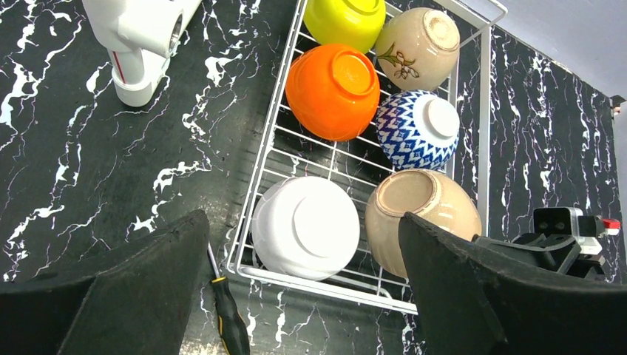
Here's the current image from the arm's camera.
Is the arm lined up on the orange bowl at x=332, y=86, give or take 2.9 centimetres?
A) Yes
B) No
B
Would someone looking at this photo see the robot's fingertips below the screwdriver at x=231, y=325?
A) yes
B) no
B
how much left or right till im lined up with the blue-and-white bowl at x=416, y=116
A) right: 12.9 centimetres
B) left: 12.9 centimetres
A
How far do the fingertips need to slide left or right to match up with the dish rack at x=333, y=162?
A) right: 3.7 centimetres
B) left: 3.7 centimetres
A
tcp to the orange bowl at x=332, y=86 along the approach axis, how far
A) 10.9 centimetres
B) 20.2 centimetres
B
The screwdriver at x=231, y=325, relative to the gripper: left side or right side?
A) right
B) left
B
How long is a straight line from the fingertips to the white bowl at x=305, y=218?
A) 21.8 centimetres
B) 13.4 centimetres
B
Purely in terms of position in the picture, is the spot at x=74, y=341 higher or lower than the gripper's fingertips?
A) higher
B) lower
B
